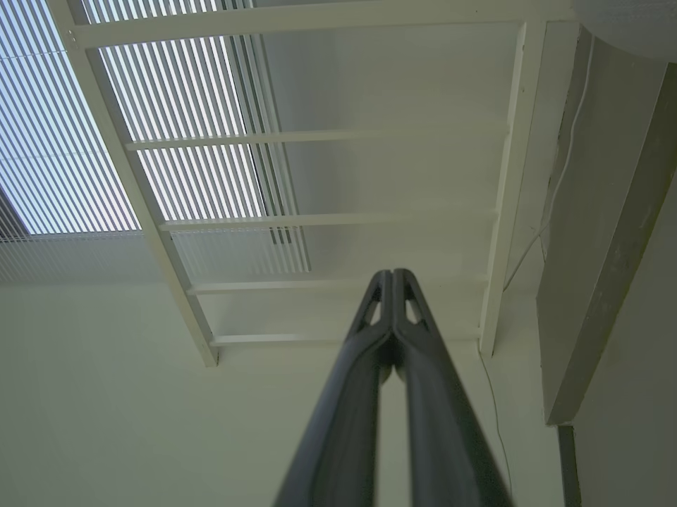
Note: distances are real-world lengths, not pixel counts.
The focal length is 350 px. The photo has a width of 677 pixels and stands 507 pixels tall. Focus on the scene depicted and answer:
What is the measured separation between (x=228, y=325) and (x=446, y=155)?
82.4 centimetres

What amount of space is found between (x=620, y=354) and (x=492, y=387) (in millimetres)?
374

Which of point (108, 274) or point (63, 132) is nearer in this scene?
point (63, 132)

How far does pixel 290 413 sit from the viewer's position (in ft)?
3.480

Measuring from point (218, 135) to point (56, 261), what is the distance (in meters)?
0.944

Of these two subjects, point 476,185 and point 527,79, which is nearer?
point 527,79

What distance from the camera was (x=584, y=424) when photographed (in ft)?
2.770

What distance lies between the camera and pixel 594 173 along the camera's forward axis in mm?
646

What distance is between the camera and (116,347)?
1.220 meters

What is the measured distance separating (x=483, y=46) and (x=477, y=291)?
0.659 metres

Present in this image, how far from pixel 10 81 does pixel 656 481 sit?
1.774 m

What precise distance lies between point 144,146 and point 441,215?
26.06 inches

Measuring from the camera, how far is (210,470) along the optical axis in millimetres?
1052

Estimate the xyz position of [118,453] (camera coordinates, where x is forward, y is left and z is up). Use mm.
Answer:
(1111, 665, -610)

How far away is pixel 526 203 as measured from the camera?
94.2 centimetres

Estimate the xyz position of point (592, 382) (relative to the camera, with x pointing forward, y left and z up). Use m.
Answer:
(0.799, -0.649, -0.331)

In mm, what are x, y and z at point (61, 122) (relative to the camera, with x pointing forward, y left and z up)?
(1027, 764, 364)

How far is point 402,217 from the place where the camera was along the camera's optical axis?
0.794 m

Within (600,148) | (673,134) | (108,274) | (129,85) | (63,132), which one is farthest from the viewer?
(108,274)

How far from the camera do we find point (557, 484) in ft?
2.923

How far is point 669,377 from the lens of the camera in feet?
1.777

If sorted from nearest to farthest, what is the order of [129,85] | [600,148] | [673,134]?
[673,134] < [600,148] < [129,85]
